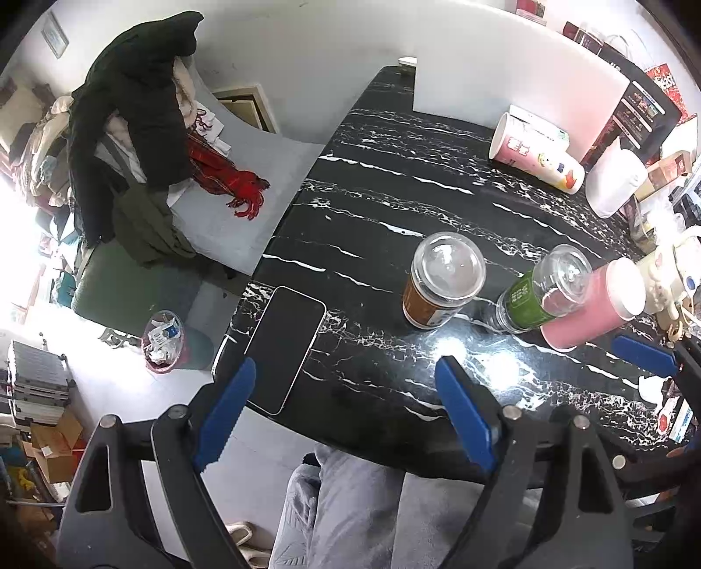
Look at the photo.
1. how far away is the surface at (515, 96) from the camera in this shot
320 mm
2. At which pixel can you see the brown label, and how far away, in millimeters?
(421, 304), 223 mm
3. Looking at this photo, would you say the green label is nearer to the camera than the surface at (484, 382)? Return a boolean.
true
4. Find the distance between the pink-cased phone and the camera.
pink-cased phone not found
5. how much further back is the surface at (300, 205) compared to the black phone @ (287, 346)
78 mm
